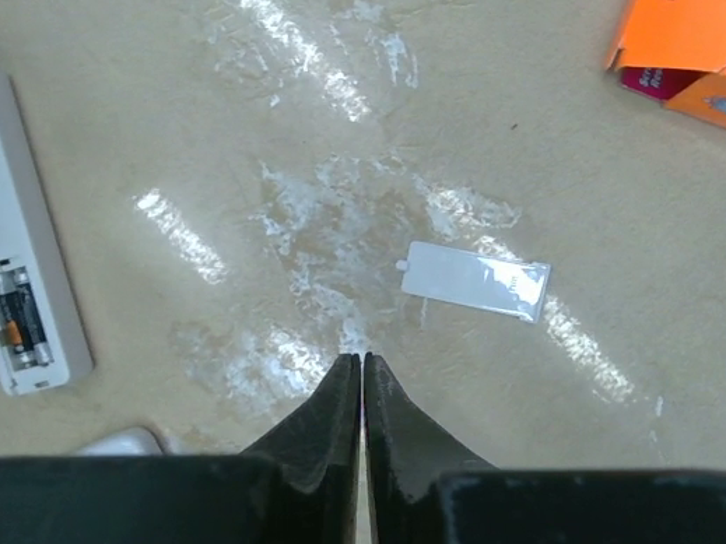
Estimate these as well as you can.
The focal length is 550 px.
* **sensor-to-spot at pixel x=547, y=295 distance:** 0.244m
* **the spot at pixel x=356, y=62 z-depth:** 0.246m
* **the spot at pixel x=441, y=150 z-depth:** 0.245m
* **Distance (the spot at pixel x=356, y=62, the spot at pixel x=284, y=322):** 0.121m
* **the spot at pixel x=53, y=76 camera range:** 0.260m
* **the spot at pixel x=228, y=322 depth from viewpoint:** 0.259m
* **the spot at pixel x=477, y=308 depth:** 0.247m
